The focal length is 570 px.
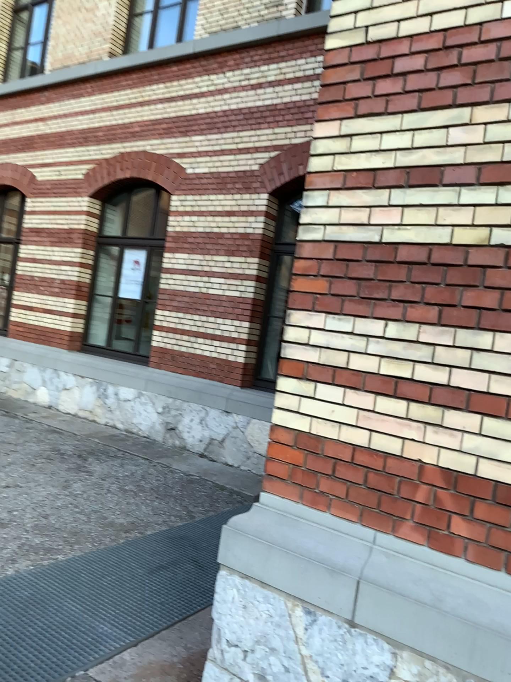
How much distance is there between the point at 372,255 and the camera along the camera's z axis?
215 centimetres

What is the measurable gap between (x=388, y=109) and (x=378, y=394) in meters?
1.09

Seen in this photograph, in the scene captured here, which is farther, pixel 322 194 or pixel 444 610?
pixel 322 194

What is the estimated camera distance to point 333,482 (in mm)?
2178

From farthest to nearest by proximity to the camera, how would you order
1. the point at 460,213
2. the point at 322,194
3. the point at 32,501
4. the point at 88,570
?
the point at 32,501 > the point at 88,570 > the point at 322,194 > the point at 460,213

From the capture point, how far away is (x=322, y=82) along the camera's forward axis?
2.34 m

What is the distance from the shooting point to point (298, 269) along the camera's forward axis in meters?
2.30

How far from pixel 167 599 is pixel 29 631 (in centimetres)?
81

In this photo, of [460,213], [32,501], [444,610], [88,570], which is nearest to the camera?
[444,610]

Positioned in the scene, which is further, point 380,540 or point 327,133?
point 327,133

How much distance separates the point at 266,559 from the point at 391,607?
0.51 meters

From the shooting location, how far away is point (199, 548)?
167 inches

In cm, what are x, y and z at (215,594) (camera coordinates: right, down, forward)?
(-16, 106, 231)

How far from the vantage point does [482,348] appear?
6.32ft

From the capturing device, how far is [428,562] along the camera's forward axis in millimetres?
1940

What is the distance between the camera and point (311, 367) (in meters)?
2.26

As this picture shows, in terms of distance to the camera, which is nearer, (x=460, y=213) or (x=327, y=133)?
(x=460, y=213)

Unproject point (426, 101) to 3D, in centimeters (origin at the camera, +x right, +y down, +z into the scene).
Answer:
(63, -85, 209)

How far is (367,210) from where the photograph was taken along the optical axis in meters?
2.18

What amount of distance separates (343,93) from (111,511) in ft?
12.4

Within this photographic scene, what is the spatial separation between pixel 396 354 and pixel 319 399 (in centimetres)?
36

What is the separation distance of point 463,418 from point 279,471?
0.78 meters

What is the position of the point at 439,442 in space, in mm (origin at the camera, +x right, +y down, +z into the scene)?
(639, 376, 1963)
